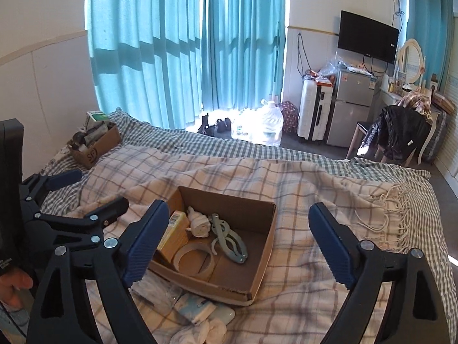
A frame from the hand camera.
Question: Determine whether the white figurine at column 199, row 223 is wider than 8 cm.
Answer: No

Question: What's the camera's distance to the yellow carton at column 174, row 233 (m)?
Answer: 0.353

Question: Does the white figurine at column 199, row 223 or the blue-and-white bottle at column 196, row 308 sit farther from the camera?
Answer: white figurine

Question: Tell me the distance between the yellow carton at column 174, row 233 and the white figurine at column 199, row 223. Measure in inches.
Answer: 2.4

